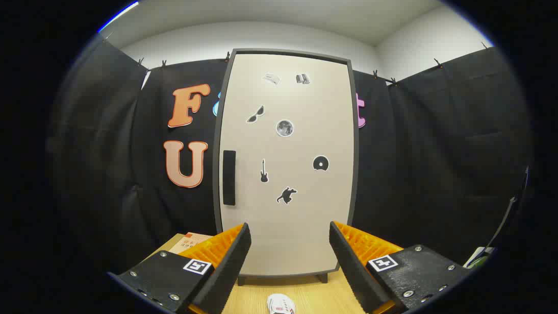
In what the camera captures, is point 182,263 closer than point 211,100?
Yes

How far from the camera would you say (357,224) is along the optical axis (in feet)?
3.634

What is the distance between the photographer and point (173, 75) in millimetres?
900

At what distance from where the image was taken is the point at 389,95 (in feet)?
3.598

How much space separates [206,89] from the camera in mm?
921

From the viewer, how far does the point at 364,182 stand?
1.115 metres

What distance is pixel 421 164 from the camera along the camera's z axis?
812 millimetres

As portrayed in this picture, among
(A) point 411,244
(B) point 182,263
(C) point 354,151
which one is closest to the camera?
(B) point 182,263

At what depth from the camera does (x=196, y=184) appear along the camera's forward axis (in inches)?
35.86

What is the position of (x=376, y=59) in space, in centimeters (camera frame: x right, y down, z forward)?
(96.0, -112.4, 118.4)

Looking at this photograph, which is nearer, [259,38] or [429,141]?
[429,141]

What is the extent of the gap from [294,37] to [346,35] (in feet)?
1.971

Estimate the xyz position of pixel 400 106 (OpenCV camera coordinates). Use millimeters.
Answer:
(938, -452, 995)

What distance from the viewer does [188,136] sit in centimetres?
91.4

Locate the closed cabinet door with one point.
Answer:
(286, 170)

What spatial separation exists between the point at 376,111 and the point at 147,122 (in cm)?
172.2

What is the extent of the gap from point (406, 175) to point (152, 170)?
5.749ft

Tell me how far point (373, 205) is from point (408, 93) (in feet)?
3.425
